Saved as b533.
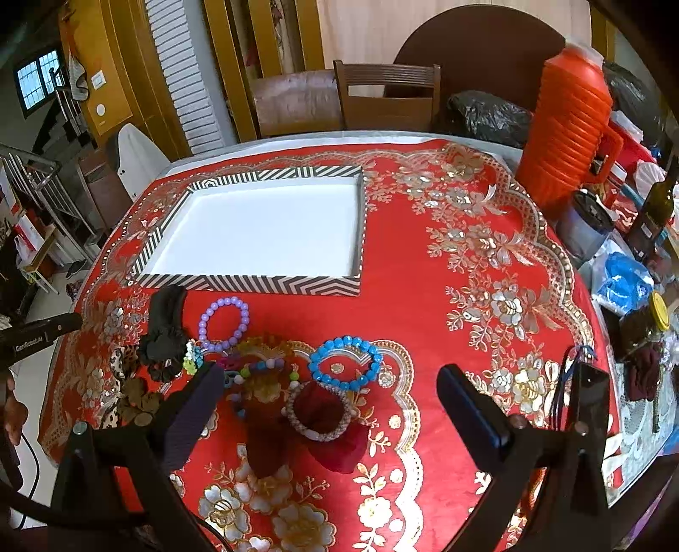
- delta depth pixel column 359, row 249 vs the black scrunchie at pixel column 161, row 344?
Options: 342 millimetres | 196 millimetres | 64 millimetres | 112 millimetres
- 64 millimetres
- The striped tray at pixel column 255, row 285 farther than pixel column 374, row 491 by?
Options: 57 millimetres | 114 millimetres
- 114 millimetres
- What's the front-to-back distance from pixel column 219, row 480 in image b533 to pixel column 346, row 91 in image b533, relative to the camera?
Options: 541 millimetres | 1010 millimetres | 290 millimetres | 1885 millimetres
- 541 millimetres
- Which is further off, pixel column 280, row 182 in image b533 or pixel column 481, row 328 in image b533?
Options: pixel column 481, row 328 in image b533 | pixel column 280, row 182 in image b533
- pixel column 280, row 182 in image b533
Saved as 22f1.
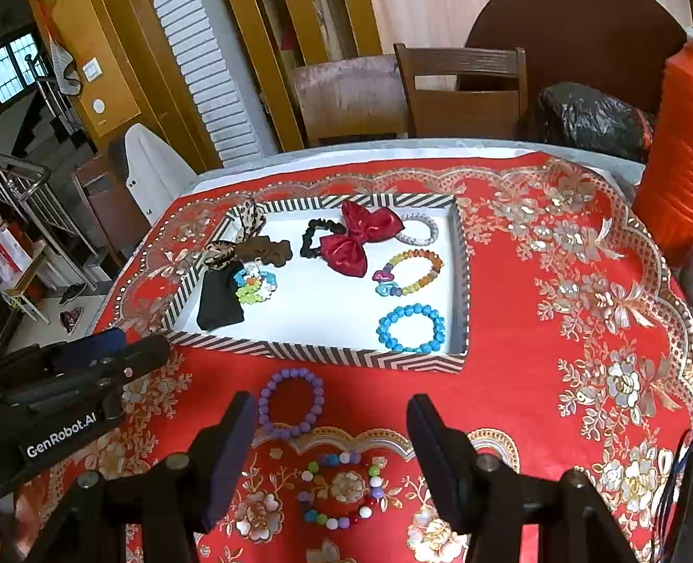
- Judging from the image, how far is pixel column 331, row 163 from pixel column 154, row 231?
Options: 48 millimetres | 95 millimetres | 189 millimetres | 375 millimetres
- 375 millimetres
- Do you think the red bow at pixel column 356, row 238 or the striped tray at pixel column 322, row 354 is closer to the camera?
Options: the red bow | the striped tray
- the striped tray
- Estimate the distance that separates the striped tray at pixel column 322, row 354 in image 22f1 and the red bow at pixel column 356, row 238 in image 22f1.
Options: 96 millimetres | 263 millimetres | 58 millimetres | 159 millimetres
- 159 millimetres
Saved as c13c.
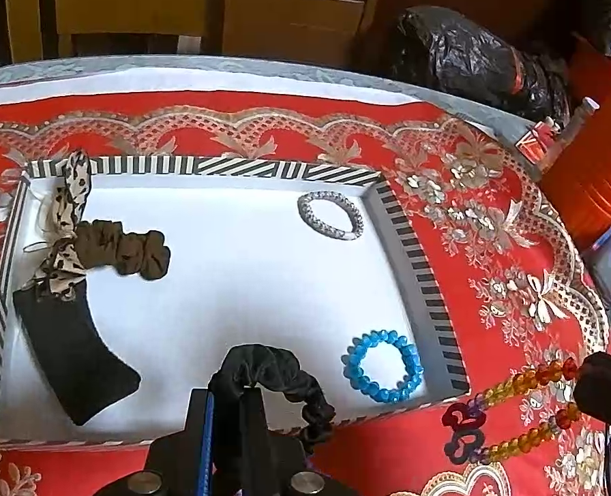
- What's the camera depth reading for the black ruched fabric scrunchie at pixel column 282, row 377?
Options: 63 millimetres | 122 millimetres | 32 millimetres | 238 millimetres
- 122 millimetres
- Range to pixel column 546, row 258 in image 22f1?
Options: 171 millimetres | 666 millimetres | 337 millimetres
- 337 millimetres
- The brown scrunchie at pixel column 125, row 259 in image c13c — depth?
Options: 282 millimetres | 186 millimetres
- 282 millimetres
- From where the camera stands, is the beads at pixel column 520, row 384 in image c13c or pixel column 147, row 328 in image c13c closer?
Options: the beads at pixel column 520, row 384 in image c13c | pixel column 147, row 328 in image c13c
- the beads at pixel column 520, row 384 in image c13c
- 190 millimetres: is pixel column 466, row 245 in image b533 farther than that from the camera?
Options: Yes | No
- Yes
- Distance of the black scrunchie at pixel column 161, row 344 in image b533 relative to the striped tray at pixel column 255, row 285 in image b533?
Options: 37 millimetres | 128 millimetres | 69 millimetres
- 128 millimetres
